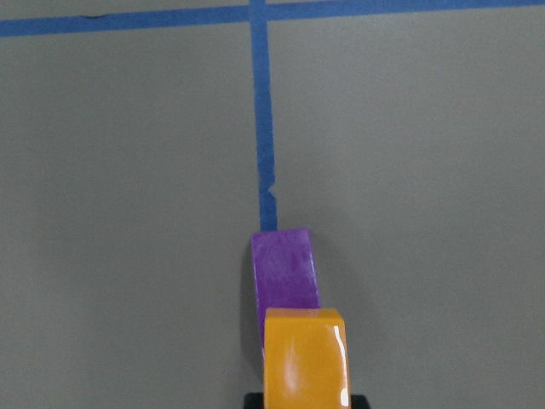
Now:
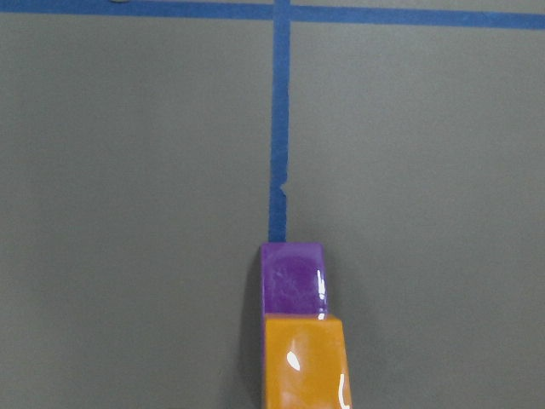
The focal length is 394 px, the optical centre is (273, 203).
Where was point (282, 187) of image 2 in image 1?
[270, 189]
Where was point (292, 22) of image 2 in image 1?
[269, 22]
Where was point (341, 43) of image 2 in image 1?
[319, 38]
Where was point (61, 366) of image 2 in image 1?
[77, 373]
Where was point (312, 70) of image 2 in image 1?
[293, 69]
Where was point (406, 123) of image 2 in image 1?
[390, 115]
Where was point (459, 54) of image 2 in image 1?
[440, 39]
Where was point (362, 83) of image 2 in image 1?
[343, 78]
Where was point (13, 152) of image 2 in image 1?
[10, 176]
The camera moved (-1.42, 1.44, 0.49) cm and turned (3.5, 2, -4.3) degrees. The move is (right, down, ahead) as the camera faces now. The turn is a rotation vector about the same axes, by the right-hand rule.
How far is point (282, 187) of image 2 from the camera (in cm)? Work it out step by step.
Match in image 1: (270, 189)
Lens distortion: small
With the camera's turn undone = (270, 189) rotated by (-3.5, -2, 4.3) degrees = (256, 212)
Shift in x = 256 − 282 = -26 px
Pixels from centre = 256 − 273 = -17 px
Depth = (focal length × move right − pixels from centre × move ahead) ÷ shift = (394 × (-1.42) − (-17) × 0.49) ÷ (-26) = (-559.48 − (-8.33)) ÷ (-26) = -551.15 ÷ (-26) = 21.2 cm
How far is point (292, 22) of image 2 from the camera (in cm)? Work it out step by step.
Match in image 1: (269, 22)
Lens distortion: small
With the camera's turn undone = (269, 22) rotated by (-3.5, -2, 4.3) degrees = (268, 50)
Shift in y = 50 − 22 = 28 px
Pixels from centre = 50 − 203 = -153 px
Depth = (focal length × move down − pixels from centre × move ahead) ÷ shift = (394 × 1.44 − (-153) × 0.49) ÷ 28 = (567.36 − (-74.97)) ÷ 28 = 642.33 ÷ 28 = 22.9 cm
